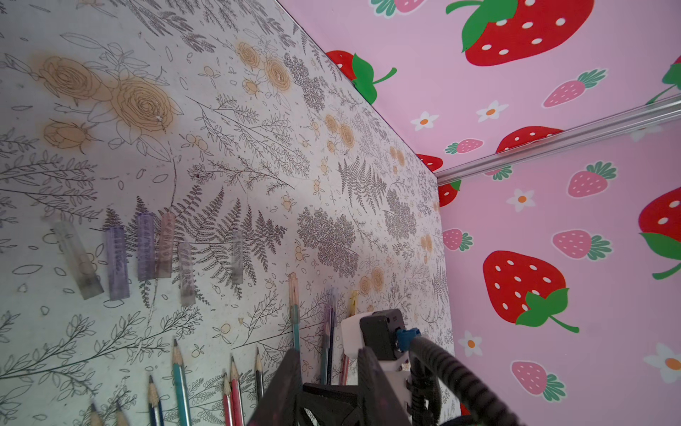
Check whether the distance from the camera to the surface at x=241, y=125 is below 10 cm.

no

The surface at x=165, y=276 from the orange cover at x=292, y=291, distance (centimetres)? A rough figure will do.

12 cm

depth check: the orange cover at x=292, y=291 beyond the surface at x=380, y=186?

no

